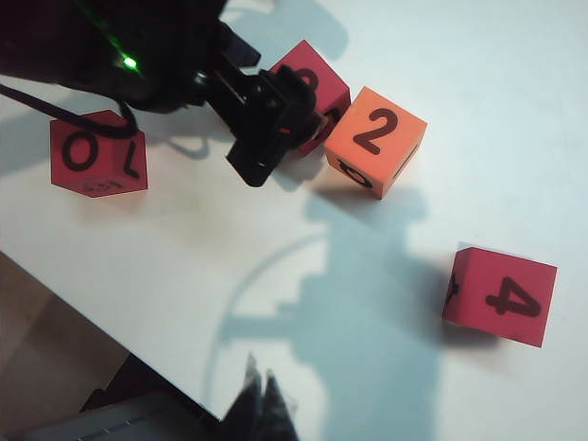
Prompt: Guess how far the surface at (28,214) is from the lens. (in centimeters) Round it. Number only.
Response: 38

Prompt: Checking: how far is the surface at (28,214) from the surface at (265,73) in centimeters? Round it. Number only.
Response: 29

Prompt: Along the viewing direction, how far away is the surface at (111,183) in centimeters? Round it. Number only.
Response: 34

Prompt: Camera distance of the surface at (77,408) in centimeters? Round it. Number only.
Response: 111

Prompt: I'm trying to figure out how much farther back the surface at (448,276) is than the surface at (265,73). Any idea in centimeters? Round it. Number only.
Response: 11

